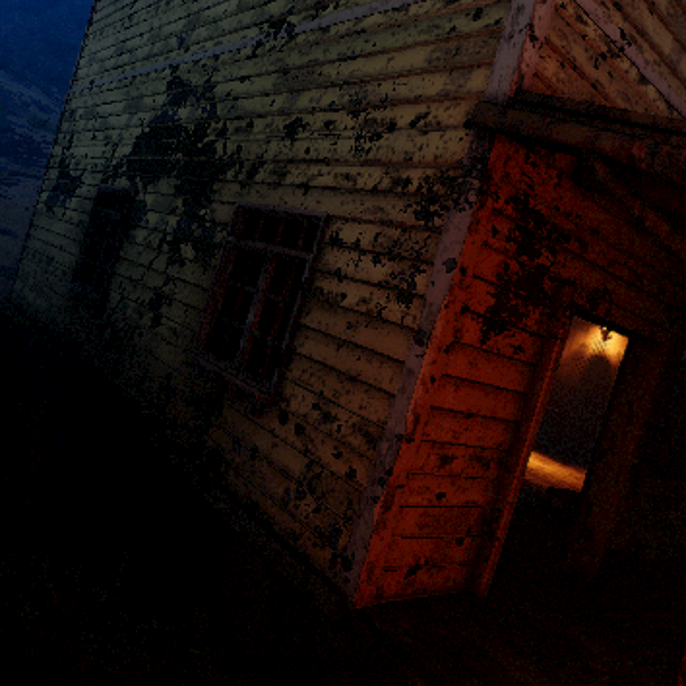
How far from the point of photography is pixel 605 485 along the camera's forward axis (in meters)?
5.66

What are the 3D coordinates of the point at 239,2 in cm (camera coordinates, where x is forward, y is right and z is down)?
(655, -114, -371)

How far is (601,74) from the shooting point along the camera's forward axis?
421 centimetres

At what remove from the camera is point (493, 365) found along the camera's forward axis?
4.20 meters

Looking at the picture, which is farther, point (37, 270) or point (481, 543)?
point (37, 270)

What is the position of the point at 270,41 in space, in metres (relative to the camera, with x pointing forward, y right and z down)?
(5.88, -0.72, -2.94)

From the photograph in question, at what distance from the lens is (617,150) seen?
9.57 feet

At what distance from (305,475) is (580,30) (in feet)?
11.4

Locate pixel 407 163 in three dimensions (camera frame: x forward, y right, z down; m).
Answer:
(4.18, 0.44, -1.22)

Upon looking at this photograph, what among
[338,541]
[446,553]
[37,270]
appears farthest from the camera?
[37,270]

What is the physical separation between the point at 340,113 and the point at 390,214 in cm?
120

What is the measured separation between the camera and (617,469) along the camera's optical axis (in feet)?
18.4

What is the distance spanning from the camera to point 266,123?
18.6ft

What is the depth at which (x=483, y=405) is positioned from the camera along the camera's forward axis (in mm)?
4226

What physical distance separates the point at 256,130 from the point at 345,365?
2.77 meters

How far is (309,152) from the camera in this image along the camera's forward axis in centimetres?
504

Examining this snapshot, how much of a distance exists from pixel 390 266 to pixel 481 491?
5.63 feet

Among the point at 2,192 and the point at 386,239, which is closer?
the point at 386,239

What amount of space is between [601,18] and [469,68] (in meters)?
0.98

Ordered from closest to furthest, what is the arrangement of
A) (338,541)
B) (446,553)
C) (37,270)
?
1. (338,541)
2. (446,553)
3. (37,270)

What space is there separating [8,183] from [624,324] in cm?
2449

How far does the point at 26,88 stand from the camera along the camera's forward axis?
35896 millimetres

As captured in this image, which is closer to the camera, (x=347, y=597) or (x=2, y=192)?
(x=347, y=597)
